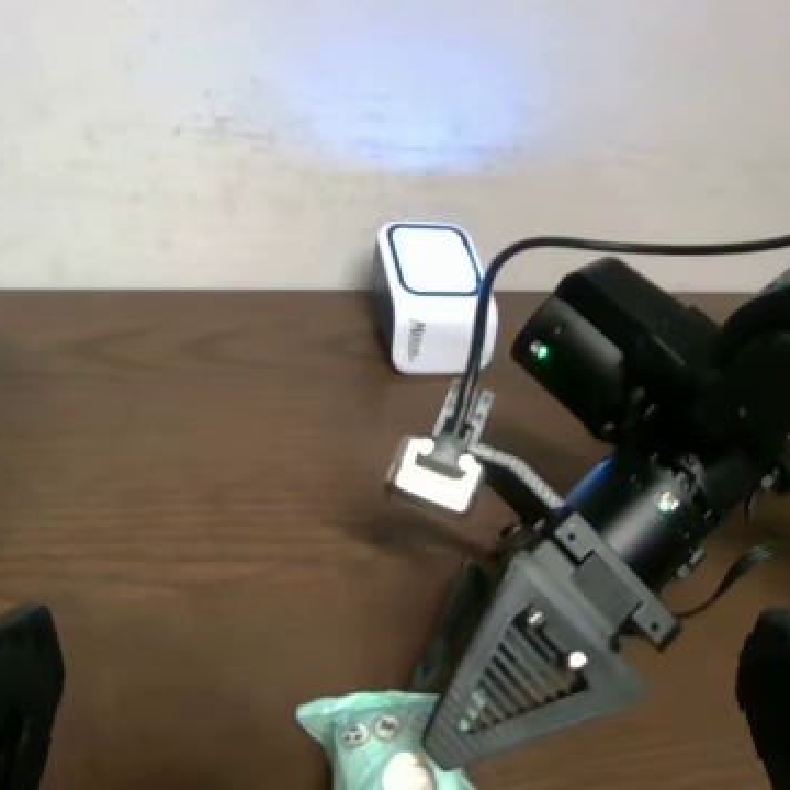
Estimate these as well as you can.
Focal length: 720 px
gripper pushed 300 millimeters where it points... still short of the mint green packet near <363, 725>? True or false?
false

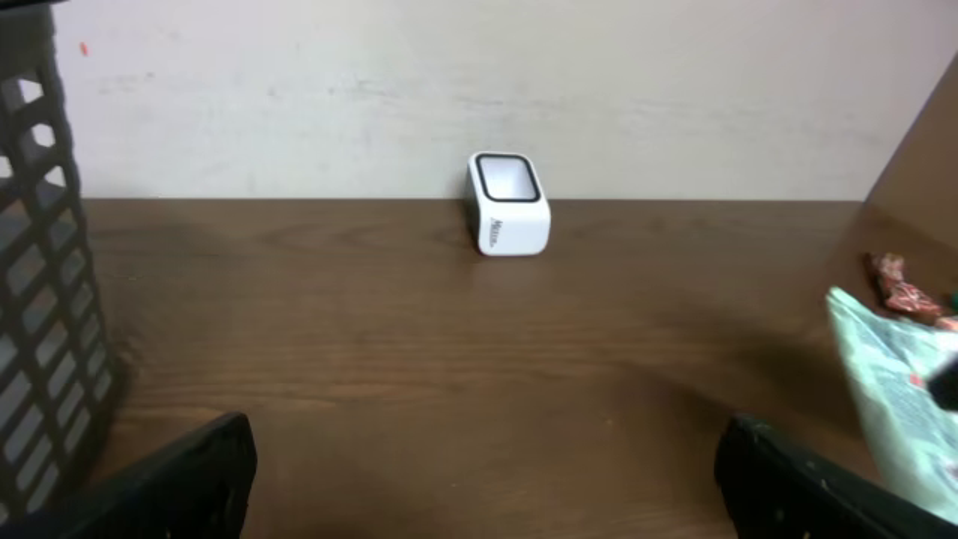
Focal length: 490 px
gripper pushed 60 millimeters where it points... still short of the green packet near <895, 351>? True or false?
true

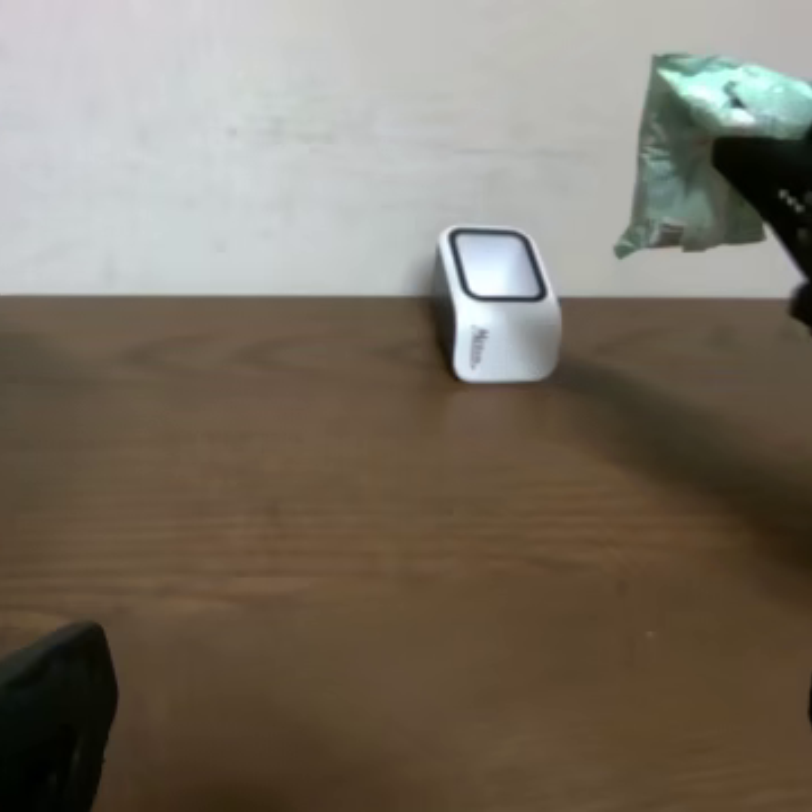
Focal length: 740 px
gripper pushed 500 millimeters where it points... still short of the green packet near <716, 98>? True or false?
false

